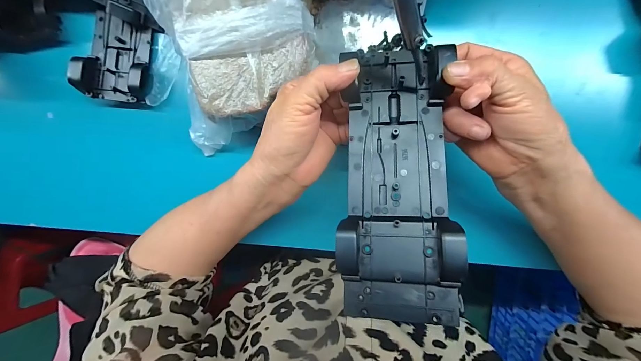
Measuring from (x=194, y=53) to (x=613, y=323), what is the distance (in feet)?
1.440

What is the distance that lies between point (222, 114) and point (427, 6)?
9.45 inches

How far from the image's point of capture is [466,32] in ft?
0.943

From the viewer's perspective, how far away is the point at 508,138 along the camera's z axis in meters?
0.191

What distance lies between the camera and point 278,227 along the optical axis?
0.989 ft

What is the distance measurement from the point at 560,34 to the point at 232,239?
0.394 meters

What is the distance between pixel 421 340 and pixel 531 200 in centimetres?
15.4

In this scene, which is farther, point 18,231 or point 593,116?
point 18,231

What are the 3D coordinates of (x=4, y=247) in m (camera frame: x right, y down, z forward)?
(-0.833, 0.177, 0.721)

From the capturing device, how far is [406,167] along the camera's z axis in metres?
0.199

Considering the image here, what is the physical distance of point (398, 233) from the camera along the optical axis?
18.9 centimetres

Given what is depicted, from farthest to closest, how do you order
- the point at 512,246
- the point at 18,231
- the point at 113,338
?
the point at 18,231 > the point at 512,246 > the point at 113,338

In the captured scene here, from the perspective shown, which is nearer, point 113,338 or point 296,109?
point 296,109

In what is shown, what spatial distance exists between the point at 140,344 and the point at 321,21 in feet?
1.130

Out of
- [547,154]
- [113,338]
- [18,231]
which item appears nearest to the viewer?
[547,154]

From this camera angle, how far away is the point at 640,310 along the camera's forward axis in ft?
0.716

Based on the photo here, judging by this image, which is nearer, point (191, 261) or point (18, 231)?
point (191, 261)

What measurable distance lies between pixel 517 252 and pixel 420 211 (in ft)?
0.551

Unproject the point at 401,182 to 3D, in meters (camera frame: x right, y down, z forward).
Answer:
(0.059, 0.001, 0.198)

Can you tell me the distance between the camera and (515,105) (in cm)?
17.9

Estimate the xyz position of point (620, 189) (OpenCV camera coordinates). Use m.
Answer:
(0.319, 0.009, 0.291)

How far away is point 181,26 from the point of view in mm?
245

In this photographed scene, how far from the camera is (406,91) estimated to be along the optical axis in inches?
8.25
